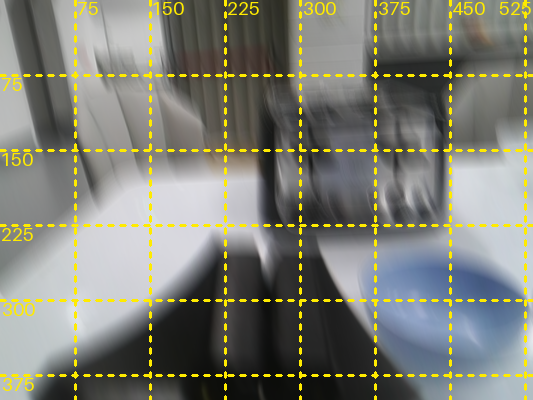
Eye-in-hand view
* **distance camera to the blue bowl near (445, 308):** 0.40 metres.
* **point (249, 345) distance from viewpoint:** 0.08 metres.
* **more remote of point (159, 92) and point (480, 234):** Point (159, 92).
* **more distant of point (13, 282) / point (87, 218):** Point (87, 218).
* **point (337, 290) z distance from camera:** 0.09 metres.
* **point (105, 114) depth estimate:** 1.49 metres.
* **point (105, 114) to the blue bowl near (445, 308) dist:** 1.38 metres.
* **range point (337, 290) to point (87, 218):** 0.69 metres.
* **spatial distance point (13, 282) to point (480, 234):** 0.62 metres.
